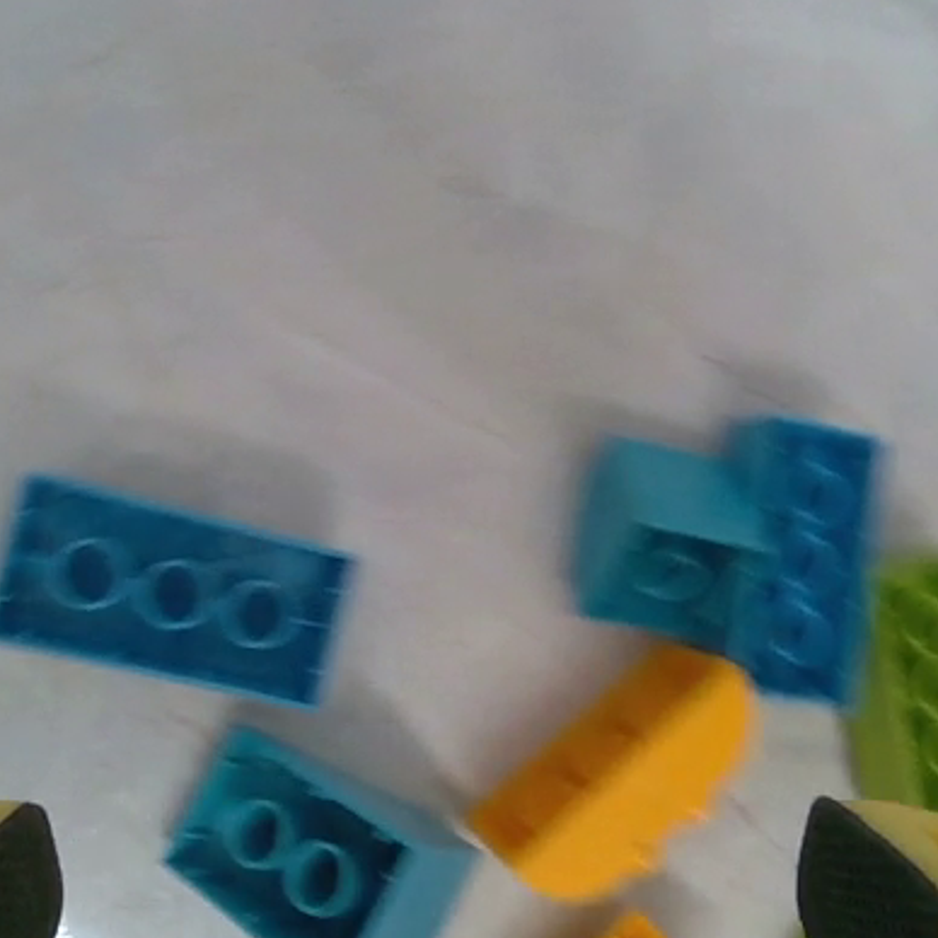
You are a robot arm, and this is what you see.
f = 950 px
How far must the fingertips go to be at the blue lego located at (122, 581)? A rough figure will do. ~101 mm
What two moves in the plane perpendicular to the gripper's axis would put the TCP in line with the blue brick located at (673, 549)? 54 mm to the right, 28 mm down
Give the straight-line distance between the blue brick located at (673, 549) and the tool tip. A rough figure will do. ~126 mm
